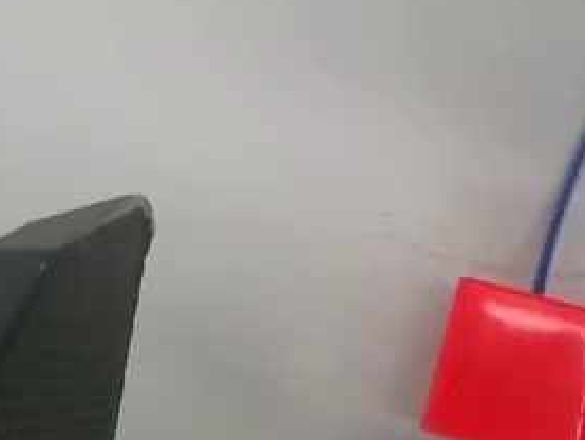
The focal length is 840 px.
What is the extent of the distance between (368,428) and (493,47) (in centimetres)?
9.2

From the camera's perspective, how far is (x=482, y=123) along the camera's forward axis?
0.624ft

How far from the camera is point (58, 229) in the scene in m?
0.090

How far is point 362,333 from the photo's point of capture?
0.186 meters

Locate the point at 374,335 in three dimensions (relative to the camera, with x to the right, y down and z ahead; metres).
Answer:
(0.018, 0.025, 0.185)

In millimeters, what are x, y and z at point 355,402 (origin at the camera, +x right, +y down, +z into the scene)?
(14, 39, 183)

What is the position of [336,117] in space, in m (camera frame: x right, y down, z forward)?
(0.011, -0.025, 0.200)

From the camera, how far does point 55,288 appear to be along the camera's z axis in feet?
0.252

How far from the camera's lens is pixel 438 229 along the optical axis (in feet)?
0.615

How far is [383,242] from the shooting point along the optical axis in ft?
0.622

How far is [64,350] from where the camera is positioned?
0.077 meters

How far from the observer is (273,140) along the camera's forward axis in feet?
0.666

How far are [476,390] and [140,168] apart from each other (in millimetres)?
101

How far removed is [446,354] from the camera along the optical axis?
159mm
